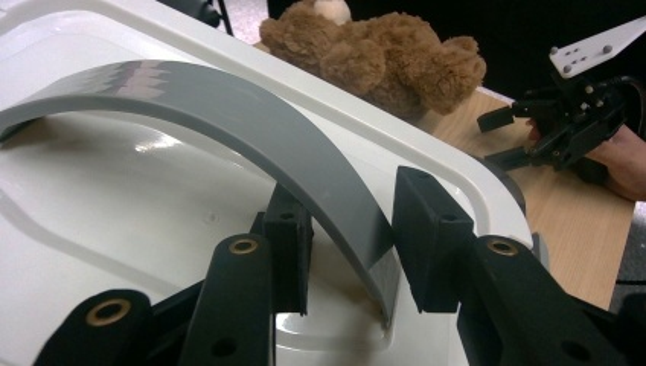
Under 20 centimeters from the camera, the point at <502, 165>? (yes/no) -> no
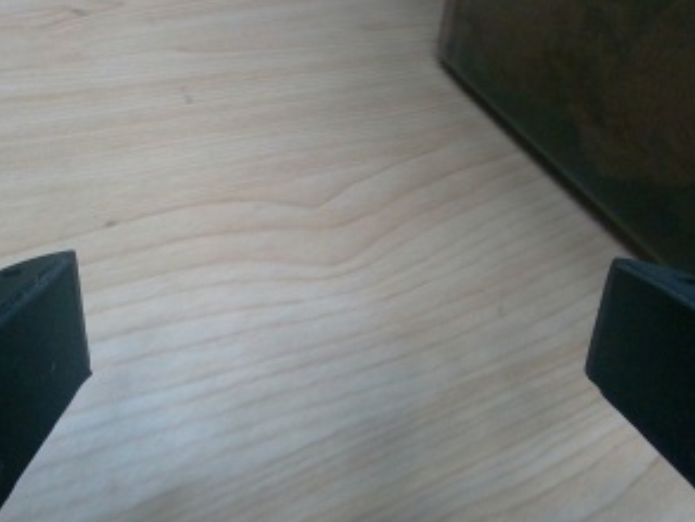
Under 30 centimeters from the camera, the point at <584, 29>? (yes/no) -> yes
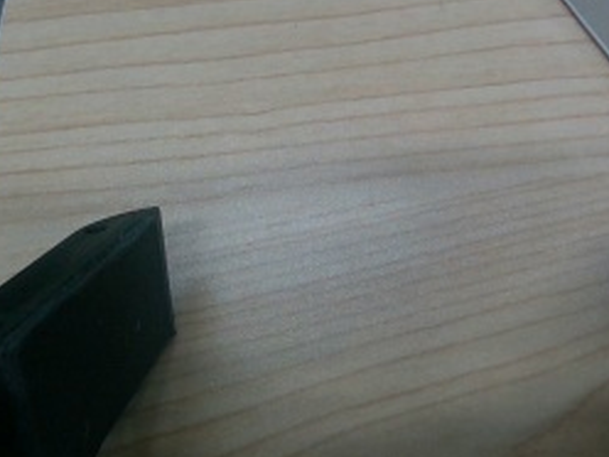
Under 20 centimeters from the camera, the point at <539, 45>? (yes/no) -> yes
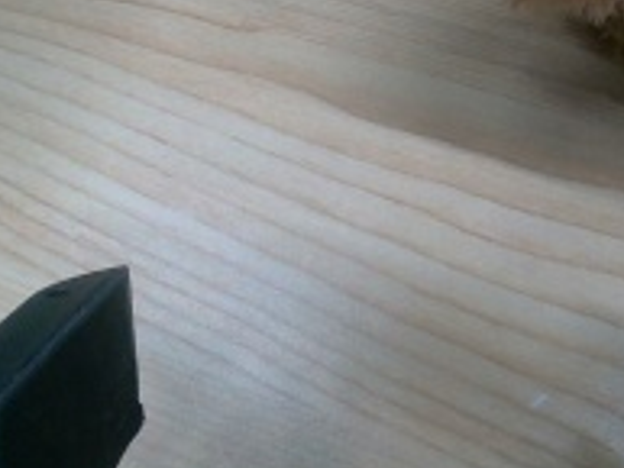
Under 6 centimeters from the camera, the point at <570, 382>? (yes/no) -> no
